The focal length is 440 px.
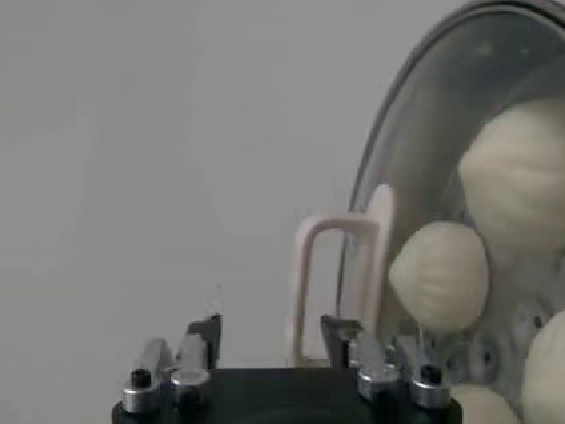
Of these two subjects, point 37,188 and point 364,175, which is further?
point 37,188

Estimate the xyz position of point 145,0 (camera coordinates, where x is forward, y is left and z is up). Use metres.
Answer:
(0.500, 0.158, 0.243)

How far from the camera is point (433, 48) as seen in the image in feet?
0.890

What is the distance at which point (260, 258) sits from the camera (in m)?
0.536

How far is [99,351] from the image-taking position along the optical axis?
51.9 cm

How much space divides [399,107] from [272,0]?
29.5cm

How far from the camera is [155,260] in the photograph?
0.522 m

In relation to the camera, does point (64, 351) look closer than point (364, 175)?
No

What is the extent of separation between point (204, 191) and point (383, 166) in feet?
0.834

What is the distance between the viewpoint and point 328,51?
1.733ft

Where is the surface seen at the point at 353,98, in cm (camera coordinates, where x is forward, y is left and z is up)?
(53.4, -8.3, 13.4)

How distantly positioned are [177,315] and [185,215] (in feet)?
0.406

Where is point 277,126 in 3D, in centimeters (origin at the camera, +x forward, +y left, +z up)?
(52.8, 0.7, 10.2)

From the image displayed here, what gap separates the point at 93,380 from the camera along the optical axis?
20.49 inches

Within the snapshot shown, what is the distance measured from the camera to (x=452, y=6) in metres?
0.540

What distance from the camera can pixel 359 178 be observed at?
1.141 ft

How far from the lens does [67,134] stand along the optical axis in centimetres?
50.1

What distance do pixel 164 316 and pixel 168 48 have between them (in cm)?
31.9

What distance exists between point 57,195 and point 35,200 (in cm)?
2.9

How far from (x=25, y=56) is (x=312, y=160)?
1.173 ft
